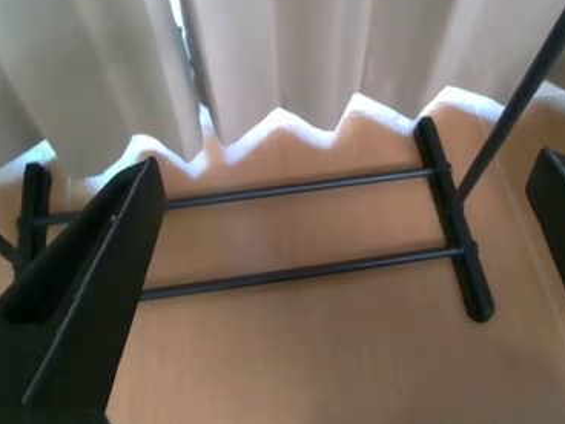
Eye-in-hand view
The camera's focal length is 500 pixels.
Input: What depth would a depth sensor at the camera report for point (301,82)? Answer in inches.
Output: ~34.5 in
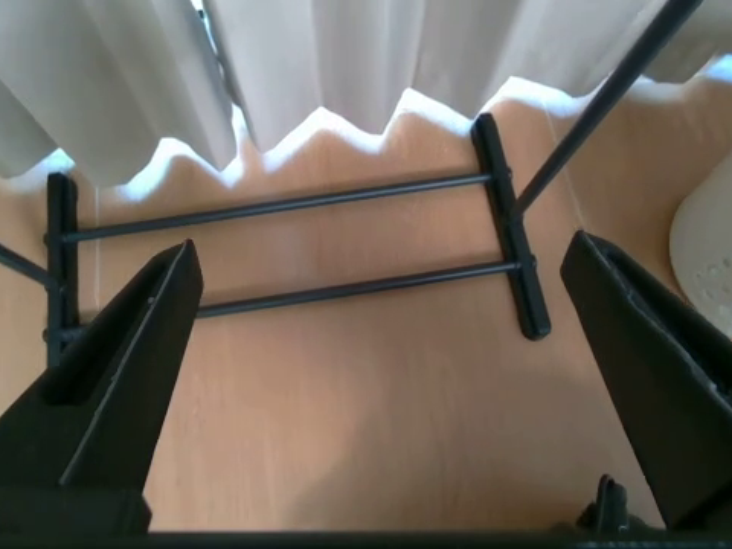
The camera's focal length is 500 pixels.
Input: What depth would a depth sensor at the camera report for point (583,46)? Answer in inches.
Output: ~32.1 in
